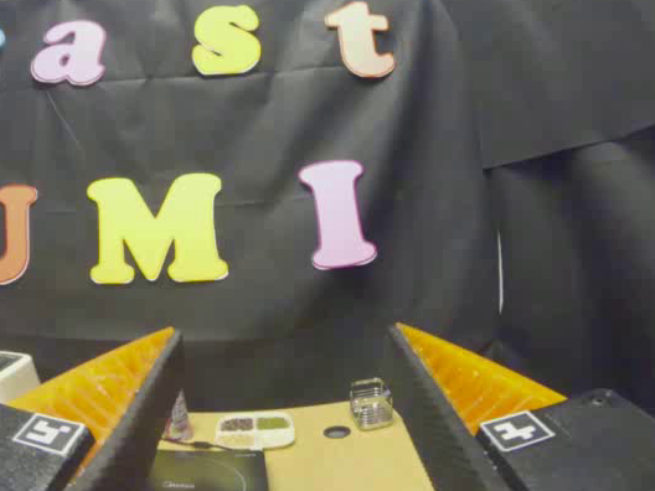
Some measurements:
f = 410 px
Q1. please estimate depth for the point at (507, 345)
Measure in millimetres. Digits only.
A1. 1032

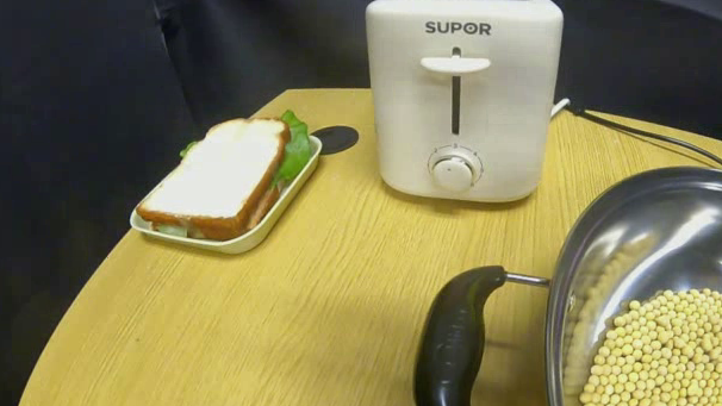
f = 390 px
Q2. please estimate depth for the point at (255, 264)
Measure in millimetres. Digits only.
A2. 236

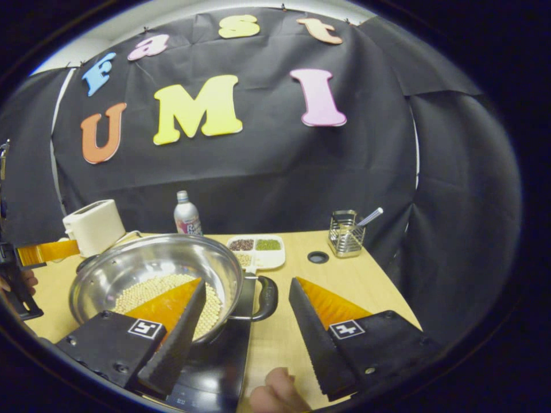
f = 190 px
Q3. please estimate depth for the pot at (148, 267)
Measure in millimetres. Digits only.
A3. 280

